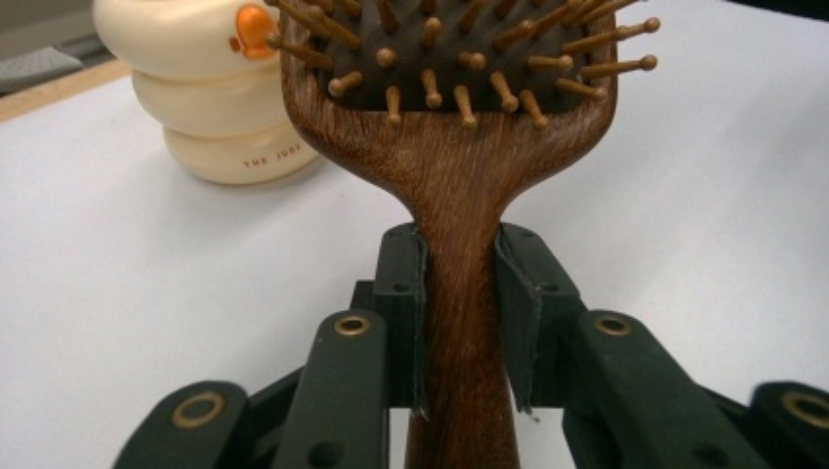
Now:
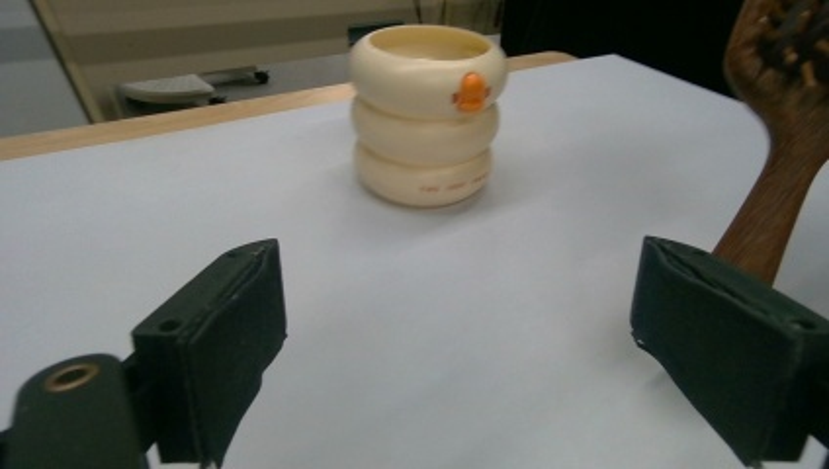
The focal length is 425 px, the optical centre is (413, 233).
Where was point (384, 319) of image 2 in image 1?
[209, 341]
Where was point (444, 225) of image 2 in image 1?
[288, 200]
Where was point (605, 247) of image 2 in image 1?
hidden
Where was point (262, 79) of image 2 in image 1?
hidden
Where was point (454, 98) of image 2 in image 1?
[234, 45]
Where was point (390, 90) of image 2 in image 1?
[152, 51]
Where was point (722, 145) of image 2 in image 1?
hidden
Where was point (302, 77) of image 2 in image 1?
hidden
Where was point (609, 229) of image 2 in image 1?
hidden
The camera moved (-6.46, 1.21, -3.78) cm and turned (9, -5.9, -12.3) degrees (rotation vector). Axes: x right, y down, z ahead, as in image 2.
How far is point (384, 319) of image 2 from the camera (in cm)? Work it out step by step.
Same point in image 1: (209, 341)
Lens distortion: small
Without the rotation = (209, 341) rotated by (-9, 5.9, 12.3) degrees = (228, 366)
Parallax in x = 228 - 384 = -156 px
Pixels from centre = 228 - 413 = -185 px
Depth = (focal length × move right - pixels from centre × move ahead) / parallax = (425 × (-6.46) - (-185) × (-3.78)) / (-156) = (-2745.5 - 699.3) / (-156) = -3444.8 / (-156) = 22.1 cm
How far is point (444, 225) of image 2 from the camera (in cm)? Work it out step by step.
Same point in image 1: (288, 200)
Lens distortion: small
Without the rotation = (288, 200) rotated by (-9, 5.9, 12.3) degrees = (337, 246)
Parallax in x = 337 - 444 = -107 px
Pixels from centre = 337 - 413 = -76 px
Depth = (focal length × move right - pixels from centre × move ahead) / parallax = (425 × (-6.46) - (-76) × (-3.78)) / (-107) = (-2745.5 - 287.28) / (-107) = -3032.78 / (-107) = 28.3 cm
